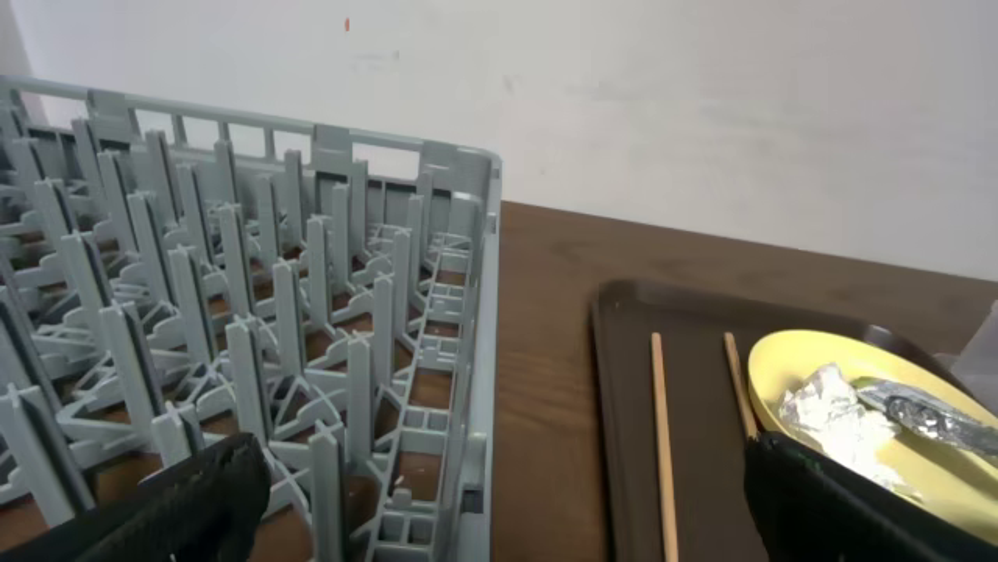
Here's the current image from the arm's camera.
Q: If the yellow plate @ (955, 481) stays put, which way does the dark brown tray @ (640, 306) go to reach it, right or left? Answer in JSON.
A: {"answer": "right"}
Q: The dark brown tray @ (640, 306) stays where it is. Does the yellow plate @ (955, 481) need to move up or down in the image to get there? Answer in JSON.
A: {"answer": "up"}
